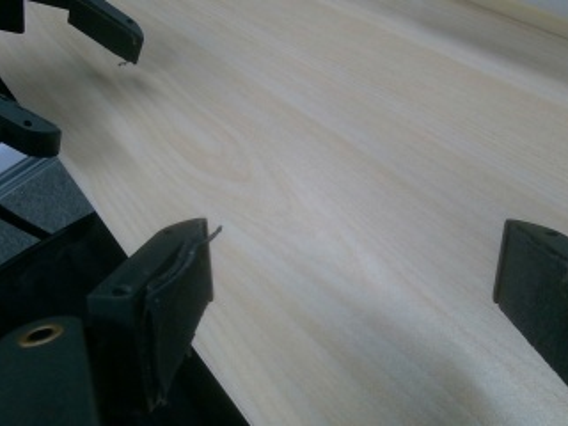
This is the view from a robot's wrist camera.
Operator: I need to know which is nearer the camera, pixel (325, 141) or pixel (272, 313).
Robot: Pixel (272, 313) is closest.
Operator: pixel (102, 295) vs pixel (281, 233), which is further away
Robot: That would be pixel (281, 233).
Operator: Depth estimate for pixel (398, 196), please. Measure in millimeters.
Robot: Pixel (398, 196) sits about 161 mm away.
Operator: From the camera's point of view, is pixel (384, 181) more than 300 mm away? True or false?
Robot: False
Operator: Find the depth of pixel (519, 78). Measure in millimeters.
Robot: It's roughly 183 mm from the lens.
Operator: Could you work out the distance between pixel (281, 233) and pixel (272, 313)? Measure in millimeters.
Robot: About 35 mm.
Operator: Tell me the distance between pixel (102, 295) and pixel (519, 78). Measure in millimeters.
Robot: Close to 205 mm.
Operator: Distance from pixel (384, 181) to pixel (398, 196)? Measure in millimeters.
Robot: Looks like 10 mm.
